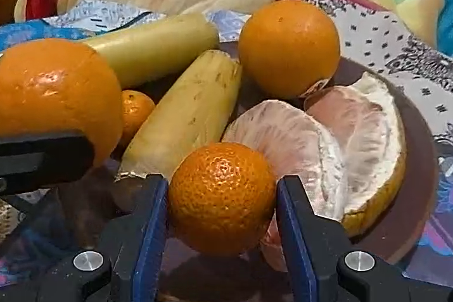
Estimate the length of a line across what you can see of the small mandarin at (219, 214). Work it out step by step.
Real size ≈ 3.5 cm
Edges: (215, 256), (226, 141)
Size in pixels = √((226 - 215)² + (256 - 141)²) = 116 px
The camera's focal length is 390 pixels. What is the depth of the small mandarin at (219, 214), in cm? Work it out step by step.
Distance = focal length × real size / size in pixels = 390 × 3.5 / 116 = 11.8 cm
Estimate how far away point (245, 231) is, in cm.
10.9
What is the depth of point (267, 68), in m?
0.226
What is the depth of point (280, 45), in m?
0.220
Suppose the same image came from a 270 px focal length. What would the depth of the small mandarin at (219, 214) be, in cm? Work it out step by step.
Distance = focal length × real size / size in pixels = 270 × 3.5 / 116 = 8.1 cm
